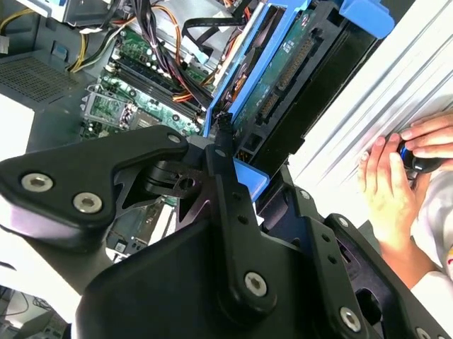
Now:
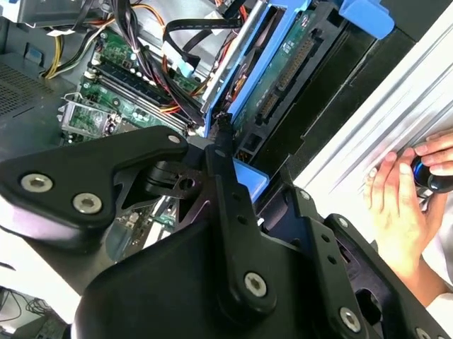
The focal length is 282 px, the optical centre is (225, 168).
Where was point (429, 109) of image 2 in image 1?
[413, 97]
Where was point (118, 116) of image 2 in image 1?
[134, 105]
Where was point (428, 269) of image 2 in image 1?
[417, 249]
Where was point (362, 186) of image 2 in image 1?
[355, 169]
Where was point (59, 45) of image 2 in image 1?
[84, 42]
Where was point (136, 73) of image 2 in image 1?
[152, 66]
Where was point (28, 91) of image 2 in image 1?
[58, 82]
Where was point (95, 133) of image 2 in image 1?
[113, 122]
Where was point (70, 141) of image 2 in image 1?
[90, 129]
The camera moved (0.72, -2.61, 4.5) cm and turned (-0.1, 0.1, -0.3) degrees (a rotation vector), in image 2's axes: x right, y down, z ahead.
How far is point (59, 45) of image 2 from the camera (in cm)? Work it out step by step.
Match in image 1: (84, 42)
Lens distortion: small
With the camera's turn undone = (84, 42) rotated by (0.1, -0.1, 0.3) degrees = (84, 41)
Disparity in x = 84 - 59 = 25 px
Pixels from centre = 84 - 225 = -141 px
Depth = (focal length * move right - pixels from centre * move ahead) / disparity = (282 * 0.72 - (-141) * 4.5) / 25 = (203.04 - (-634.5)) / 25 = 837.54 / 25 = 33.5 cm
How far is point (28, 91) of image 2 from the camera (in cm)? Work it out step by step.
Match in image 1: (58, 82)
Lens distortion: small
With the camera's turn undone = (58, 82) rotated by (0.1, -0.1, 0.3) degrees = (58, 80)
Disparity in x = 58 - 28 = 30 px
Pixels from centre = 58 - 225 = -167 px
Depth = (focal length * move right - pixels from centre * move ahead) / disparity = (282 * 0.72 - (-167) * 4.5) / 30 = (203.04 - (-751.5)) / 30 = 954.54 / 30 = 31.8 cm
